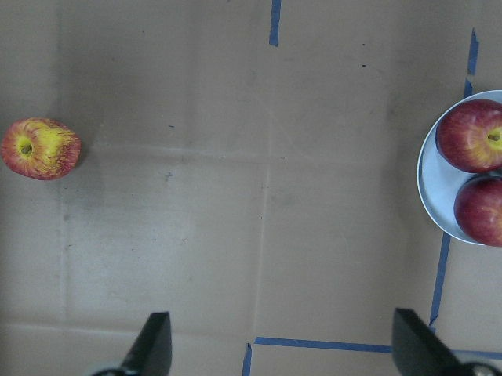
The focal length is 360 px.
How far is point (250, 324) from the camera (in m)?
0.466
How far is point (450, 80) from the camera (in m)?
0.423
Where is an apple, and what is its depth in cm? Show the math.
Location: (41, 149)
Edges: (32, 177), (48, 119)
Size in pixels = sqrt((48 - 32)**2 + (177 - 119)**2) = 60 px
Actual size ~ 6.5 cm
Distance from the camera = focal length * actual size / size in pixels = 360 * 6.5 / 60 = 39.0 cm
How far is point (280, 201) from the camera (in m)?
0.443
